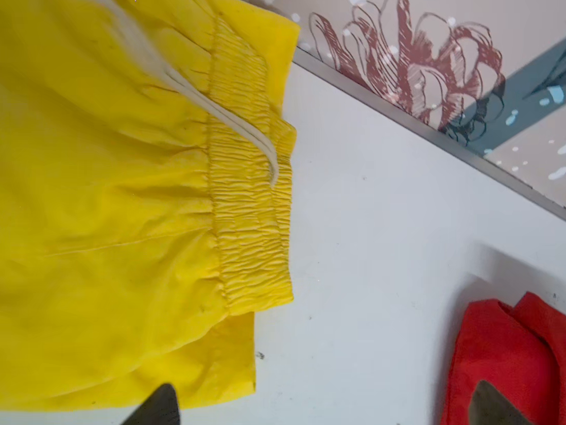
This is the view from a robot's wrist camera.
Which half of the picture would contain the part of the yellow cloth @ (62, 224), left or right, after a flip that keeps the top and bottom edges where they are?
[A] left [B] right
[B] right
In which direction, right or left, would the yellow cloth @ (62, 224) travel across the frame if it were taken away from the middle?
[A] right [B] left
[B] left
